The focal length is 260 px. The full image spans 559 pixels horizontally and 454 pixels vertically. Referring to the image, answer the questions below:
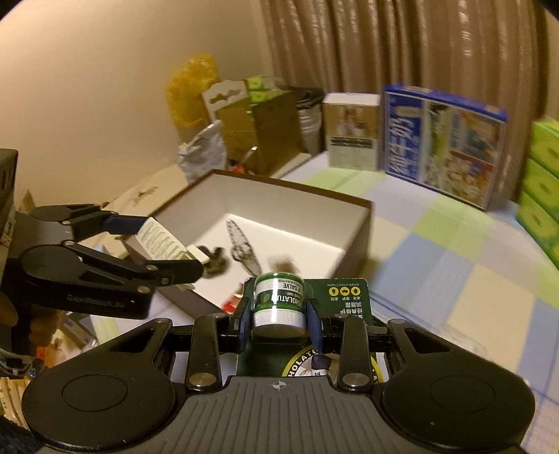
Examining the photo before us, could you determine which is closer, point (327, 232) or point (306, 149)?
point (327, 232)

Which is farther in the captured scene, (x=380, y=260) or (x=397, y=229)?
(x=397, y=229)

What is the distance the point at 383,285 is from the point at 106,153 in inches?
65.65

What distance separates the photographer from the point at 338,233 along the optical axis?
0.441 metres

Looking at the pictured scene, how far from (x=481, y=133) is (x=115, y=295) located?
60.3 cm

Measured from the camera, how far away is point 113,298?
114mm

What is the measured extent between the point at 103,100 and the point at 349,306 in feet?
5.571

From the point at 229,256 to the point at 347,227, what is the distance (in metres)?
0.227

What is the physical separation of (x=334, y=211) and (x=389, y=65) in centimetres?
134.0

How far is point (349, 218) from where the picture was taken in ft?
1.328

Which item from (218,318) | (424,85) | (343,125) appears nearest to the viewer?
(218,318)

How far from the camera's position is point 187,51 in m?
1.300

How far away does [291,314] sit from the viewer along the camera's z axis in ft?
0.413

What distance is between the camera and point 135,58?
1103 mm

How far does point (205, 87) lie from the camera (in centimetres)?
132.7

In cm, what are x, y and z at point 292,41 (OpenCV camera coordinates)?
(9.1, -146.1, 149.2)

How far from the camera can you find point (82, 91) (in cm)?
99.1

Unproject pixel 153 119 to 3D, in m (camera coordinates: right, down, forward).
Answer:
(-0.821, -0.795, 1.420)

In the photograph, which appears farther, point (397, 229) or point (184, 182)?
point (184, 182)

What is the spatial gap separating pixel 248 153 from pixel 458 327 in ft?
3.874

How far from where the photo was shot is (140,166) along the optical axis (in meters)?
1.516

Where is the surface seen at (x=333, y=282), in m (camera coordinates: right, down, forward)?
(0.035, 0.026, 0.165)

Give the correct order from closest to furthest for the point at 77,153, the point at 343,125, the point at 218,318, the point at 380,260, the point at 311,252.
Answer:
the point at 218,318 < the point at 380,260 < the point at 311,252 < the point at 343,125 < the point at 77,153
